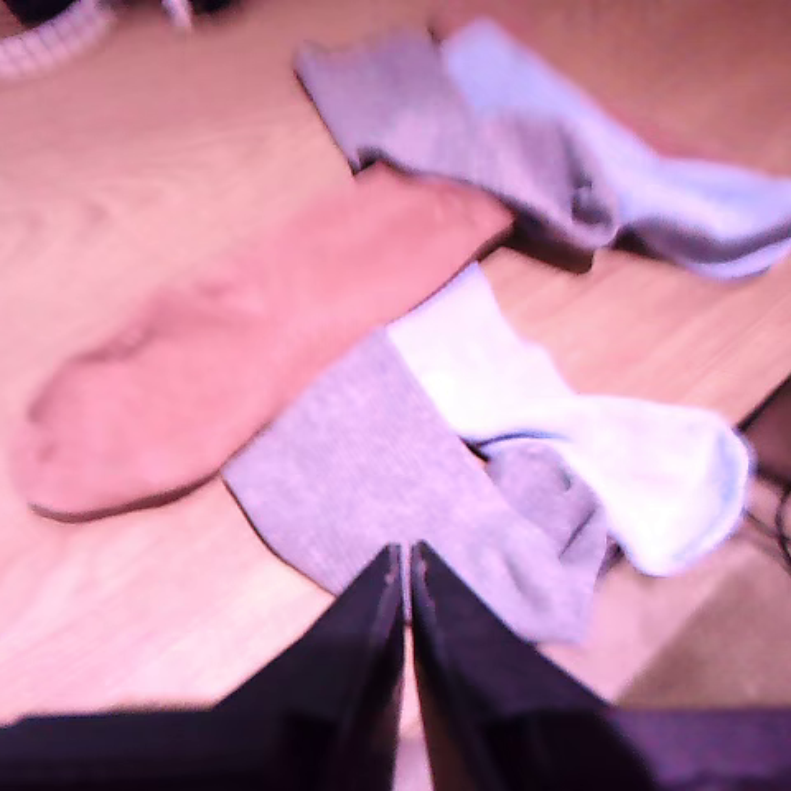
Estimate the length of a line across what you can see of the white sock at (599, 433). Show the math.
Physical span ~ 16.8 cm
Edge pixels: (422, 303), (731, 531)
Apparent span = sqrt((731 - 422)**2 + (531 - 303)**2) = 384 px
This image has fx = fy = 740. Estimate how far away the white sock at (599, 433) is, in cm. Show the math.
Distance from the camera = focal length * physical span / apparent span = 740 * 16.8 / 384 = 32.4 cm
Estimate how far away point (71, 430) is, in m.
0.317
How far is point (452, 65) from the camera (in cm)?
47.4
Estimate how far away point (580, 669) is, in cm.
27.0
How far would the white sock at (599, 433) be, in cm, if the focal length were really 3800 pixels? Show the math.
Distance from the camera = focal length * physical span / apparent span = 3800 * 16.8 / 384 = 166.2 cm
